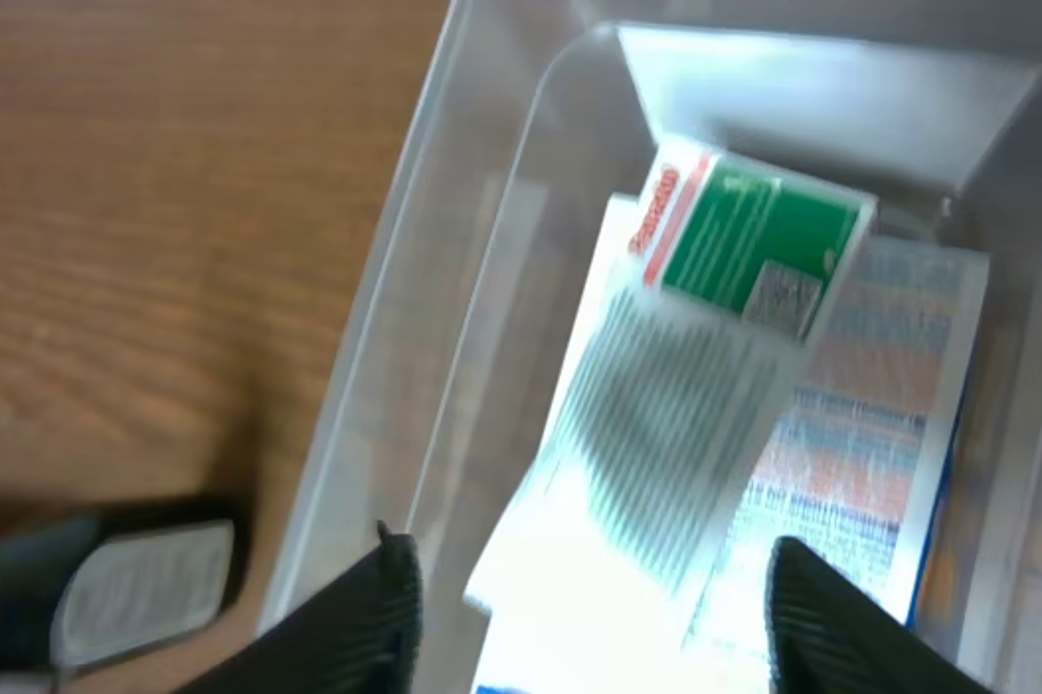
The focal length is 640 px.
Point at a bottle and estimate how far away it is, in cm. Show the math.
Pixel: (109, 582)
Edge pixels: (86, 513), (121, 655)
Span in the image = √((121 − 86)² + (655 − 513)²) = 146 px
Physical span ≈ 4.5 cm
Depth = focal length × physical span ÷ span in the image = 640 × 4.5 ÷ 146 = 19.7 cm
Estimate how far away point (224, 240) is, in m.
0.262
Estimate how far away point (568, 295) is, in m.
0.210
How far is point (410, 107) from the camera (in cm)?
24.6
